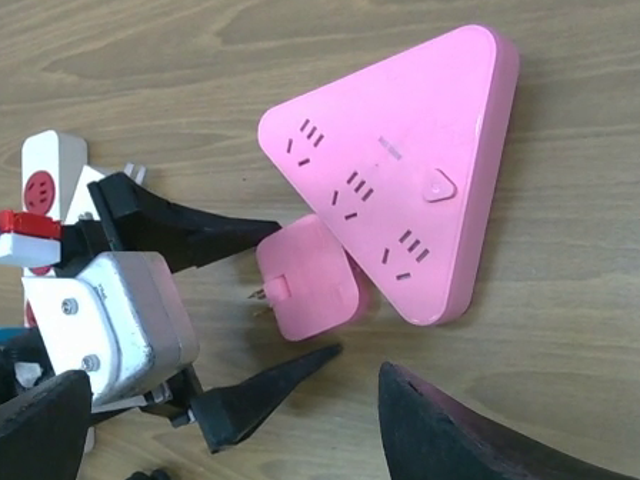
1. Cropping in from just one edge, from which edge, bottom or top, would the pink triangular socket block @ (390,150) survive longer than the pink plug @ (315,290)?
bottom
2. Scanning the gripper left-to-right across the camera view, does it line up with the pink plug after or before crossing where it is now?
after
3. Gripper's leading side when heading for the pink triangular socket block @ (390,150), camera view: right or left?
right
